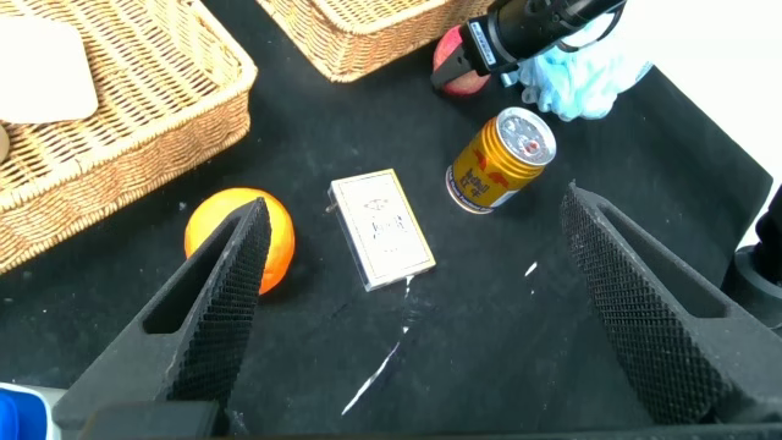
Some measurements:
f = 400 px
Query: Suppose a tracker confused the two and placed the gold can at (508,153) at the orange at (281,257)'s location. In the image, is its error toward the right or left?
Result: left
Query: Which side of the orange at (281,257) needs a block so the gold can at (508,153) can't slide sideways into it, left or right, from the camera's view?
Result: right
